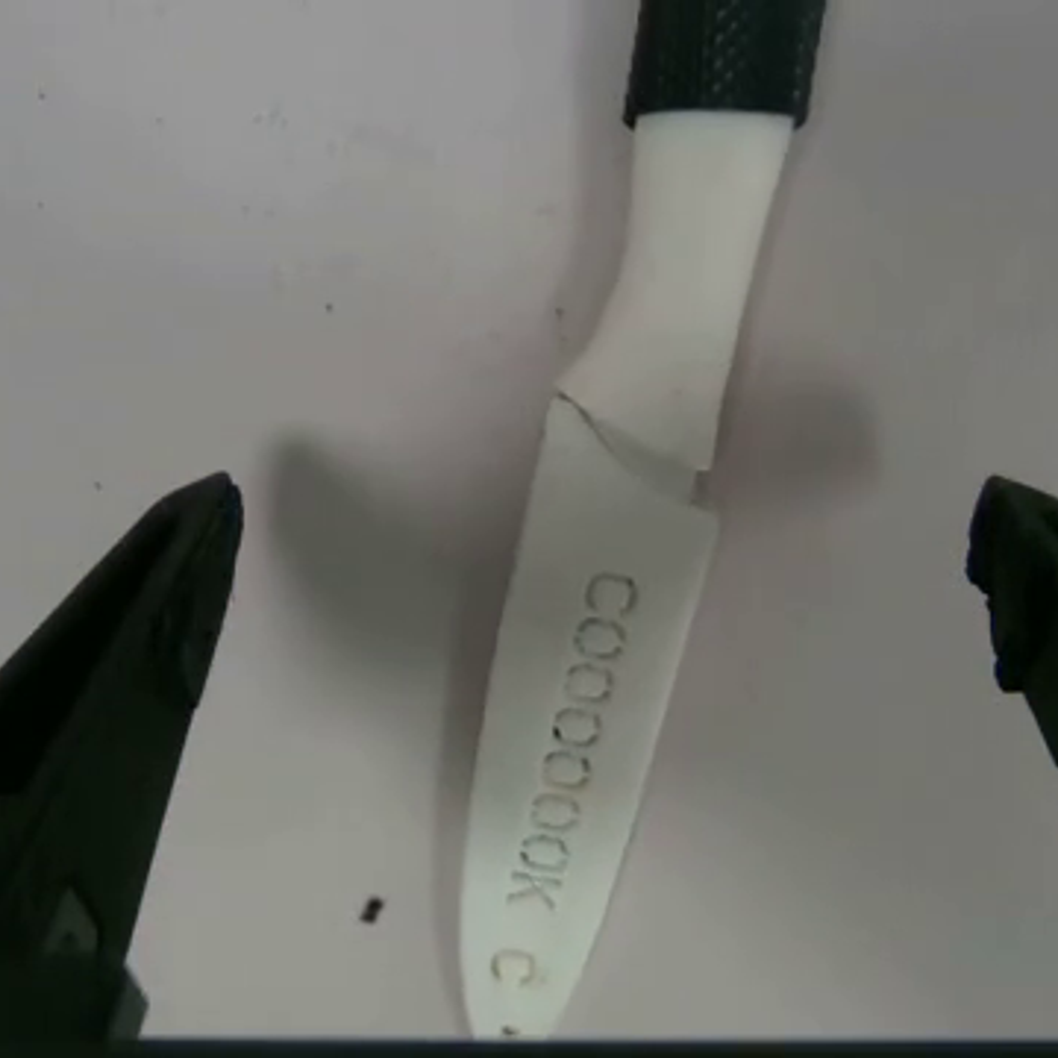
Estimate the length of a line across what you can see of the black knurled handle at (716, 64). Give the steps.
True span ≈ 2.3 cm
Edge pixels: (633, 64), (815, 64)
Apparent span = 815 - 633 = 182 px
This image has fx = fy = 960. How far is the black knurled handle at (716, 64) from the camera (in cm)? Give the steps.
Depth = focal length * true span / apparent span = 960 * 2.3 / 182 = 12.1 cm
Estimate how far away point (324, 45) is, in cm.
12.7
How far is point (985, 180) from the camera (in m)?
0.133
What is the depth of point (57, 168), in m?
0.131
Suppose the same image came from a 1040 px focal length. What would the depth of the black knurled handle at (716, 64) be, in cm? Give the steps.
Depth = focal length * true span / apparent span = 1040 * 2.3 / 182 = 13.1 cm
